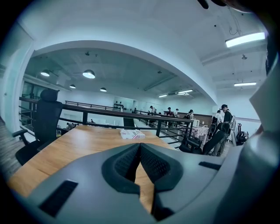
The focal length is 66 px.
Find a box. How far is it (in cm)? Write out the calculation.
Pixel: (132, 134)
Opposite edges: (120, 133), (144, 133)
Size in the image = 144 - 120 = 24 px
Actual size ≈ 27.4 cm
Depth = focal length * actual size / size in the image = 66 * 27.4 / 24 = 75.3 cm
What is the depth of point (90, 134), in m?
0.556
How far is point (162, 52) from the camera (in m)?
1.373
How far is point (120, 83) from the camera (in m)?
6.492
